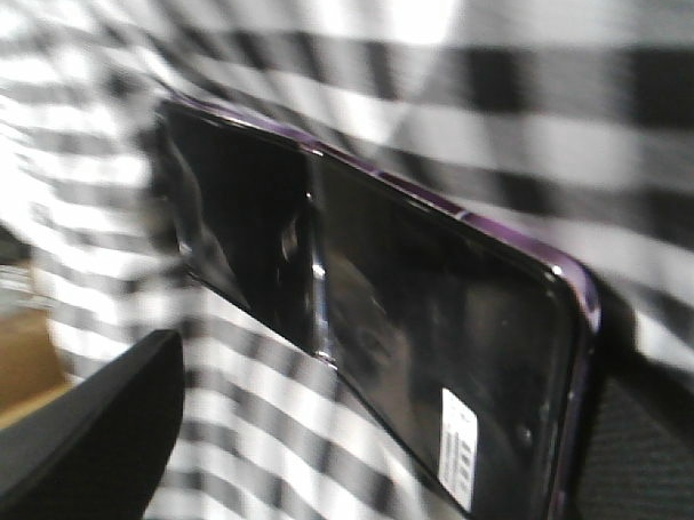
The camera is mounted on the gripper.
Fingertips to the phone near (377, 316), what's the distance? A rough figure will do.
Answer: Estimated at 0.01 m.
